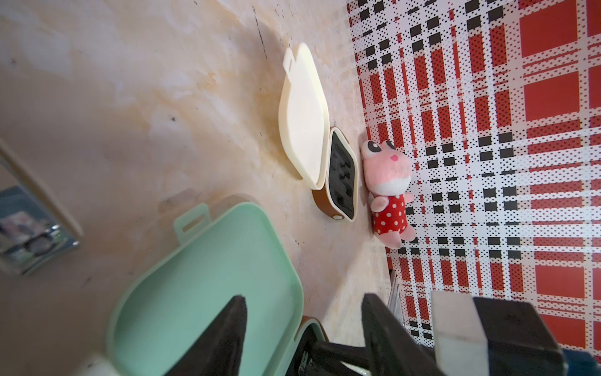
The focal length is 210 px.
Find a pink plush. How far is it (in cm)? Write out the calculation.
Position in the image: (387, 165)
Edge pixels: (384, 142), (398, 247)
Size in the image = √((398 − 384)² + (247 − 142)²) = 106 px
Real size ≈ 19.9 cm
Distance = focal length × real size ÷ size in the image = 210 × 19.9 ÷ 106 = 39.4 cm
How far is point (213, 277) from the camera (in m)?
0.13
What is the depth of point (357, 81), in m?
0.47
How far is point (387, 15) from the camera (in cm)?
49.0
